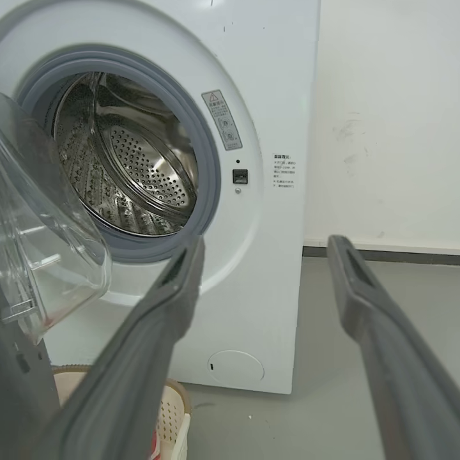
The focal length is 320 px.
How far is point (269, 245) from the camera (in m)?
0.50
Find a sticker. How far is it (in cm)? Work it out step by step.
Position in the image: (213, 98)
Edges: (210, 91), (236, 148)
Size in pixels = √((236 - 210)² + (148 - 91)²) = 63 px
Physical size ≈ 8.3 cm
Depth = focal length × physical size / size in pixels = 320 × 8.3 / 63 = 42.2 cm
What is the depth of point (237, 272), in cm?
52.6
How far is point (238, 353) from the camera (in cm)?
61.4
